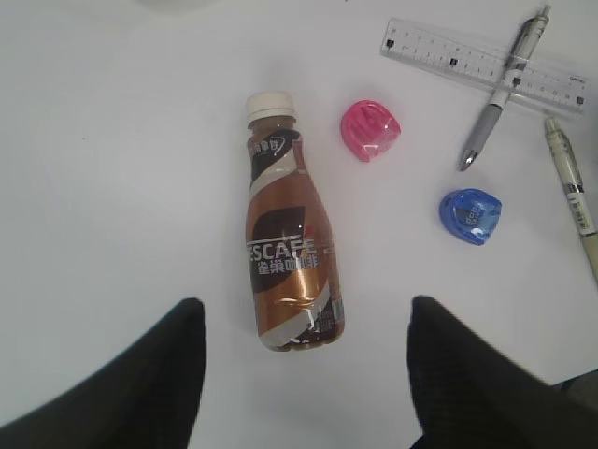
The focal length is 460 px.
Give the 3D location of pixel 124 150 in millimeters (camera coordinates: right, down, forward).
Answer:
(-122, -42, 324)

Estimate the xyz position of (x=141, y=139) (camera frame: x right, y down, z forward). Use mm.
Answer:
(-111, -49, 326)

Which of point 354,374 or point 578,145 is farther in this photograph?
point 578,145

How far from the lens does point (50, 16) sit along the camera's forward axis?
32.2 cm

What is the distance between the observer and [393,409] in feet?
1.111

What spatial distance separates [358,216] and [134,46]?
20.2 centimetres

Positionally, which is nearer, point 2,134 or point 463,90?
point 2,134

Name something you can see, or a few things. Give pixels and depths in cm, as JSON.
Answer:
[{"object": "coffee bottle", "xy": [291, 253], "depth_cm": 27.8}]

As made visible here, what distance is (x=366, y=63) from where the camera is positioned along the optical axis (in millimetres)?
349

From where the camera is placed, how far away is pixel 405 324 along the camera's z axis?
34.3 centimetres

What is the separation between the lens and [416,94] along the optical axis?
0.353m

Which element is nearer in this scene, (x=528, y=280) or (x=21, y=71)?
(x=21, y=71)

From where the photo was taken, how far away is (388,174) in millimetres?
347

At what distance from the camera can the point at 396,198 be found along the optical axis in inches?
13.66

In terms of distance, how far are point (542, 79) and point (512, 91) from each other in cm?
2.4

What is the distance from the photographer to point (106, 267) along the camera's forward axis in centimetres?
31.9

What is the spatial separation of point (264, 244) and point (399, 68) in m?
0.176

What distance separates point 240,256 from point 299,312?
7.4 centimetres
